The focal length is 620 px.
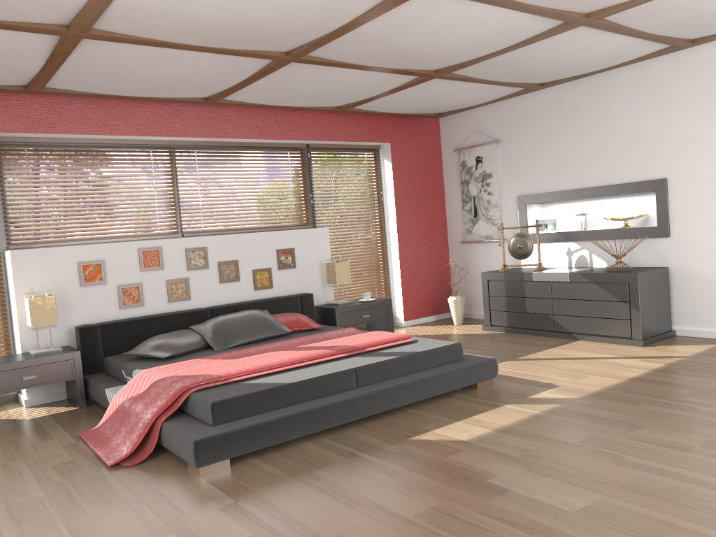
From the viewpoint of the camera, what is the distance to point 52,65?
4025 mm

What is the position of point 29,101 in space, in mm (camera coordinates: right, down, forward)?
(-2562, -1302, 4840)

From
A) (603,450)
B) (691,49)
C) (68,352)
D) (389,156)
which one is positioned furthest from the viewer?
(389,156)

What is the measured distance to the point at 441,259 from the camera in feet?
24.5

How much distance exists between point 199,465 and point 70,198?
319cm

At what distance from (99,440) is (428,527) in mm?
2231

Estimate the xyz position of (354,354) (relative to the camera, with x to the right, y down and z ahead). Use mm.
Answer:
(-21, 575, 4163)

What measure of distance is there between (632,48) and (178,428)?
167 inches

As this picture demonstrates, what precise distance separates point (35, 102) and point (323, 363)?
3.13m

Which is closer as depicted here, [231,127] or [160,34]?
[160,34]

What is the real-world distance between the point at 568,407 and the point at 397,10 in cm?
251

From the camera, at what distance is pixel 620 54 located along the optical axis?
16.0ft

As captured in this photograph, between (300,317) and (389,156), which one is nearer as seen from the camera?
(300,317)

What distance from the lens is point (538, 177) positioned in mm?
6406

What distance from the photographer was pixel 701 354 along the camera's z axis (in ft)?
15.2

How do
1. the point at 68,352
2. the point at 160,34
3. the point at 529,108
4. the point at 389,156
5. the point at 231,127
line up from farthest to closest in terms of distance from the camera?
the point at 389,156 > the point at 529,108 > the point at 231,127 > the point at 68,352 > the point at 160,34

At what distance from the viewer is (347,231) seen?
694cm

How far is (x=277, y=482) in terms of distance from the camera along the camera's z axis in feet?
9.39

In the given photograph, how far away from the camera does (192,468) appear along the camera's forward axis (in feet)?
10.1

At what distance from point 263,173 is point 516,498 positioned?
4493 millimetres

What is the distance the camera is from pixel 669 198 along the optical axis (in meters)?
5.35

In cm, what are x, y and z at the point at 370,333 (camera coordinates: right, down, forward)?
(10, 49, 462)

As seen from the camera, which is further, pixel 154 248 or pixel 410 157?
pixel 410 157
